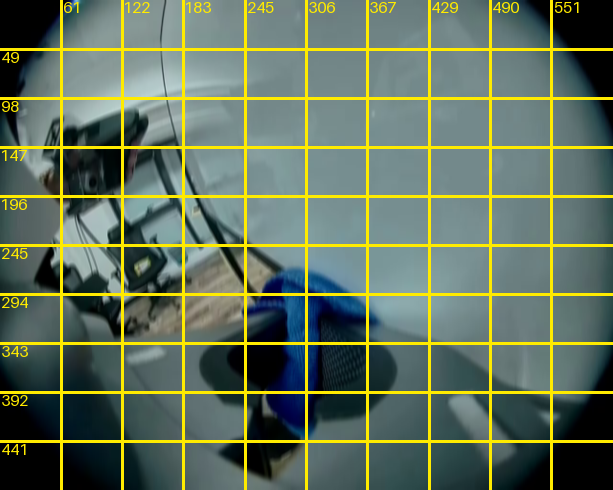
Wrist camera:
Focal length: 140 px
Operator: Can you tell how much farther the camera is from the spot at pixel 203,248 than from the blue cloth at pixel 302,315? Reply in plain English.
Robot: The front-to-back separation from the blue cloth at pixel 302,315 back to the spot at pixel 203,248 is 1.81 m.
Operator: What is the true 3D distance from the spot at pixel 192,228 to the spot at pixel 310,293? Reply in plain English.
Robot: Taking depth into account, the spot at pixel 192,228 and the spot at pixel 310,293 are 2.38 m apart.
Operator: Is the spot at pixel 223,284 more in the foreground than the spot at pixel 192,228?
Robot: Yes.
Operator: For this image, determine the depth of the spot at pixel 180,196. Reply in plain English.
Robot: By my estimate, the spot at pixel 180,196 is 1.58 m from the camera.
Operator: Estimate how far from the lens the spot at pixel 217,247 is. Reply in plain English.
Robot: Looking through the camera, the spot at pixel 217,247 is about 1.89 m away.
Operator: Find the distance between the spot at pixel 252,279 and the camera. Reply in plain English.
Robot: The spot at pixel 252,279 has a depth from the camera of 1.24 m.
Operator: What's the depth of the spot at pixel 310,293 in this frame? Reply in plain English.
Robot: The depth of the spot at pixel 310,293 is 0.10 m.
